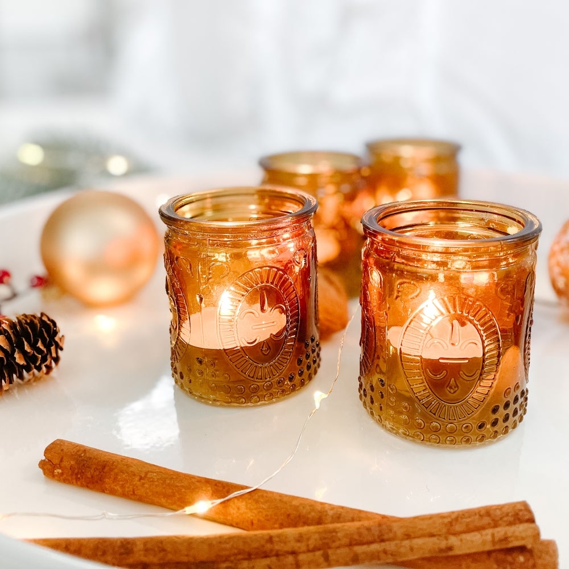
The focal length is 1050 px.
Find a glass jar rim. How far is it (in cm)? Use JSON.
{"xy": [457, 206], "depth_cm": 42.8}
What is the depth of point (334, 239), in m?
0.528
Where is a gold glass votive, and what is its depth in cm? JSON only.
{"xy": [448, 319], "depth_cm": 38.4}
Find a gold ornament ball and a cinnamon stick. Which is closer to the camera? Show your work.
Gold ornament ball: at (99, 247), depth ≈ 51.9 cm
Cinnamon stick: at (187, 490), depth ≈ 37.2 cm
Comparison: 37.2 < 51.9
Answer: cinnamon stick
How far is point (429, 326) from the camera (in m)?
0.385
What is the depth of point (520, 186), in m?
0.598
